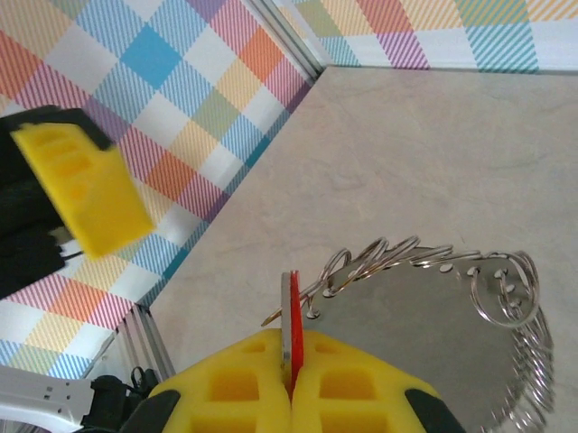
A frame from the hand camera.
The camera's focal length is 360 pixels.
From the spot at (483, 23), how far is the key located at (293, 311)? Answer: 55 centimetres.
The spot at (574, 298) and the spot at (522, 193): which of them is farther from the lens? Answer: The spot at (522, 193).
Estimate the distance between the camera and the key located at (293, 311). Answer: 8 centimetres.
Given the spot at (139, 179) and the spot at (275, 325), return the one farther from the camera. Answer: The spot at (139, 179).
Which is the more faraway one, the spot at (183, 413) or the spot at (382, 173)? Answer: The spot at (382, 173).
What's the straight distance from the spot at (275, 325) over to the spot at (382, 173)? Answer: 29 centimetres.
